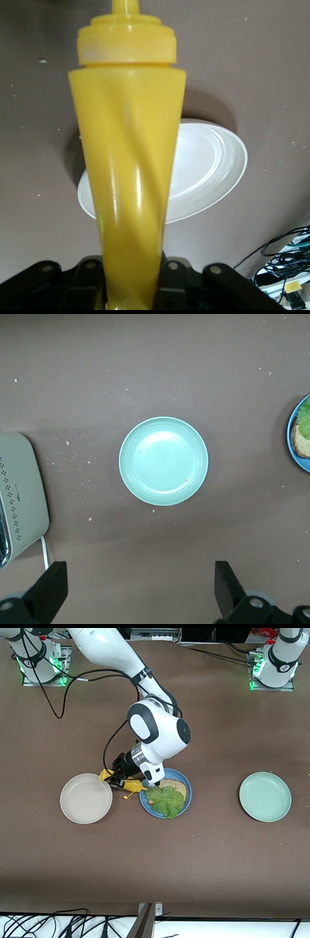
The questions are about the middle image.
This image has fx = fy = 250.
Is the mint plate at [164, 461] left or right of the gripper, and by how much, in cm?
right by 2.5
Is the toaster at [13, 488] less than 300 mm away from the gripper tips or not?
No.
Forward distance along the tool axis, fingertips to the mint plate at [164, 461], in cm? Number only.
41.7
